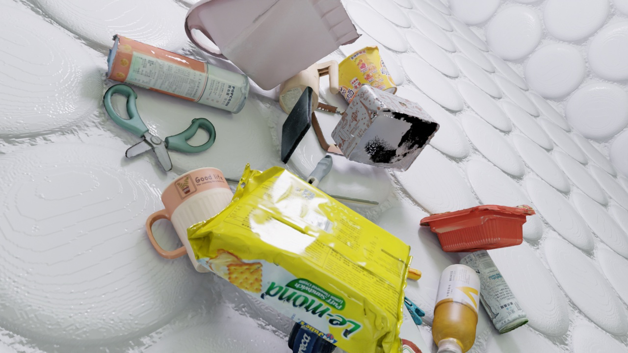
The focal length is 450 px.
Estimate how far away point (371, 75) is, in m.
0.994
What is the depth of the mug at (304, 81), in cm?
90.7
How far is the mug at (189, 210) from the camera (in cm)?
55.6
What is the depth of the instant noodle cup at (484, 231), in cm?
87.5
